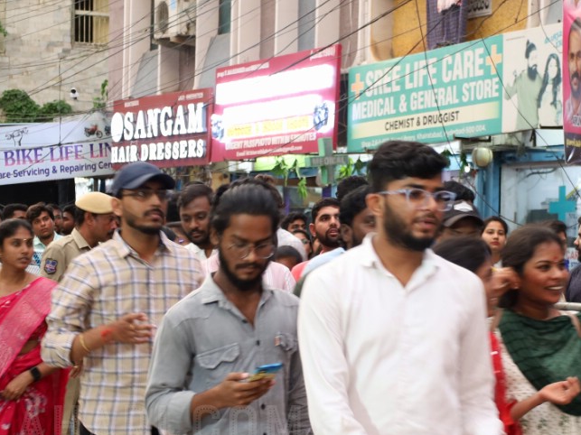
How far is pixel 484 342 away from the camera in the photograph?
4044mm

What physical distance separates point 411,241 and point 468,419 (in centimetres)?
57

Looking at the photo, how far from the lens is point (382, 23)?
20.0 meters

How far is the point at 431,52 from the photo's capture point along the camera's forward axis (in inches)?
595

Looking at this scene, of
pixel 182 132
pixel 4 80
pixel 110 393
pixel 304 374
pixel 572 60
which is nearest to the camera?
pixel 304 374

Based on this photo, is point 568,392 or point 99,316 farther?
point 99,316

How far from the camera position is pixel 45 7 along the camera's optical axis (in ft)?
119

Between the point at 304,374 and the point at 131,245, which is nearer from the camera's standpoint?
the point at 304,374

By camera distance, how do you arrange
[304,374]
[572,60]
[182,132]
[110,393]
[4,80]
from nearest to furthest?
1. [304,374]
2. [110,393]
3. [572,60]
4. [182,132]
5. [4,80]

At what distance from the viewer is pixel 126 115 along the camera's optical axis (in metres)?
22.6

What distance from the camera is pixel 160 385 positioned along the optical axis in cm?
461

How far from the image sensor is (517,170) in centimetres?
1575

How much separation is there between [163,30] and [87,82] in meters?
11.5

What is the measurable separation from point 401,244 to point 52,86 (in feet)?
107

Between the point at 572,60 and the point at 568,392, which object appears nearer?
the point at 568,392

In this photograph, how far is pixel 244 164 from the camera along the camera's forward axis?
66.3 ft

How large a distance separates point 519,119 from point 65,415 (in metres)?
7.16

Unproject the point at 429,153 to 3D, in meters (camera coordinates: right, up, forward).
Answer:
(0.43, 0.19, 4.04)

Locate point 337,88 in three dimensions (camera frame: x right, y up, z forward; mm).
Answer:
(593, 1609, 16665)

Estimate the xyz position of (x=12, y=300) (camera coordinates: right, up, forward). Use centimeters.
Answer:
(-144, -44, 700)

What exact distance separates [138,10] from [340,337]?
24.0 metres

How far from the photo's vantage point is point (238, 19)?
22968 mm

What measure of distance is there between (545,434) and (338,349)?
1197 mm
